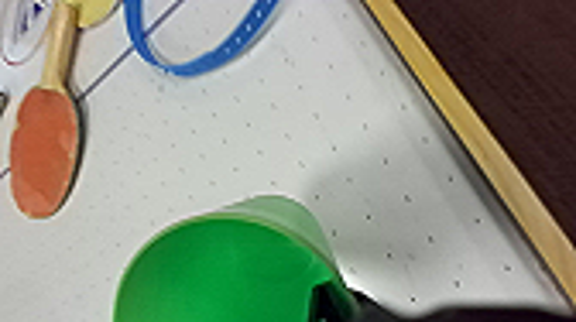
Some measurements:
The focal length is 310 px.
[INFO] camera proximity the surface at column 540, row 145 vs the surface at column 478, row 121: surface at column 478, row 121
[INFO] camera range to the surface at column 217, row 179 (m): 0.252
[INFO] farther one between the surface at column 396, row 87 and the surface at column 200, row 162: surface at column 200, row 162
[INFO] lens-to-surface at column 413, row 227 distance (m): 0.180
[INFO] depth reading for the surface at column 262, row 183 (m): 0.232
